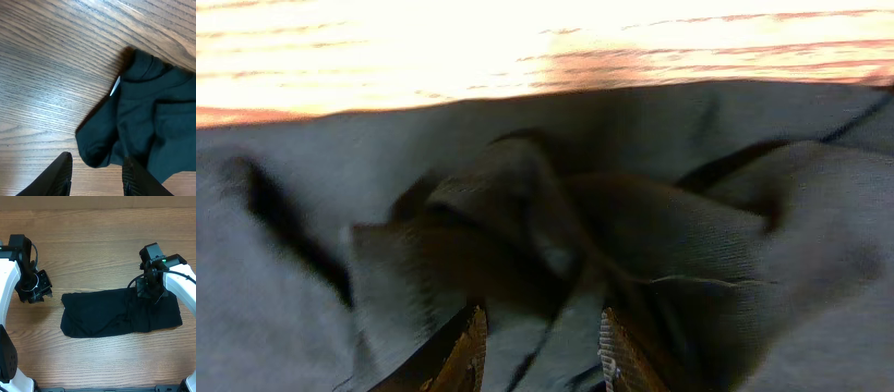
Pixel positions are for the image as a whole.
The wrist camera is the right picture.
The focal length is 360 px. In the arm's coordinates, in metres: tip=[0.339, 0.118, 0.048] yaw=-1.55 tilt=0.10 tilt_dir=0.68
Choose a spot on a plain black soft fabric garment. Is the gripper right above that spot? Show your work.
Plain black soft fabric garment: pixel (655, 218)
Going straight down, the gripper lands at: (547, 263)
Offset right in the image ~ 0.036 m
Offset up in the image ~ 0.015 m
Image right, in the arm's axes = (cos(yaw), sin(yaw)) = (cos(-1.55), sin(-1.55)) = (0.021, -1.000)
Image up, in the arm's axes = (-sin(yaw), cos(yaw)) = (1.000, 0.021)
Move = offset right * image right + offset up * image up = 0.036 * (0.021, -1.000) + 0.015 * (1.000, 0.021) = (0.016, -0.036) m
Target = tip + move = (0.339, 0.118) + (0.016, -0.036) = (0.355, 0.082) m
Distance to move = sqrt(0.016**2 + (-0.036)**2) = 0.039 m
Lined up (within 0.02 m)? 0.039 >= 0.02, so no
